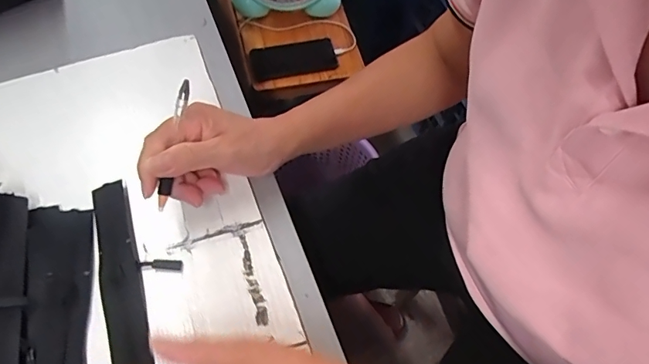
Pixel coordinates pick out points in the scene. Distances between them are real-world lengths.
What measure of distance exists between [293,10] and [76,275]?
2.405 ft

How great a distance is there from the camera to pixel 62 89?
512mm

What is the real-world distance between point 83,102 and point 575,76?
50.9 centimetres

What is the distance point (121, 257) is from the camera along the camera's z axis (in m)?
0.394

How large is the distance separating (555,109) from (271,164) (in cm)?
23.6

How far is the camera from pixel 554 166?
287 mm

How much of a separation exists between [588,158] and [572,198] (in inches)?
1.26

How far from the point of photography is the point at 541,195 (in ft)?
1.006

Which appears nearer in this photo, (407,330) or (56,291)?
(56,291)

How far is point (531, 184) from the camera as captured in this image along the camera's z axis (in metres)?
0.315

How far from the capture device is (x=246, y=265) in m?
0.399

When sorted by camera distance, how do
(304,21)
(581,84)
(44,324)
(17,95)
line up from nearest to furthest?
(581,84) → (44,324) → (17,95) → (304,21)

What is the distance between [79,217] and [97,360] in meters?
0.140

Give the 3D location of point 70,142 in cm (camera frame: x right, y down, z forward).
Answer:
(-31.4, -4.9, 57.4)

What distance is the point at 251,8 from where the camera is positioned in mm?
943

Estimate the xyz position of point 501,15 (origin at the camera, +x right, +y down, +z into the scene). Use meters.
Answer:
(0.116, -0.109, 0.304)

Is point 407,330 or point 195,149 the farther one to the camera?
point 407,330

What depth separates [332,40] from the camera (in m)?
0.936

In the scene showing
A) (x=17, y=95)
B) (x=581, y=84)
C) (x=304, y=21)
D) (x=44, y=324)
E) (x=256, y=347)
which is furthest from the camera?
(x=304, y=21)

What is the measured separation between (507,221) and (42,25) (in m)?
0.599

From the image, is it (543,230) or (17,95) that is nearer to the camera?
(543,230)

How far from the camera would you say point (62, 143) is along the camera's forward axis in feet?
1.877

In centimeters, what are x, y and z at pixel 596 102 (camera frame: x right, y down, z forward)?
(14.3, -4.2, 24.4)
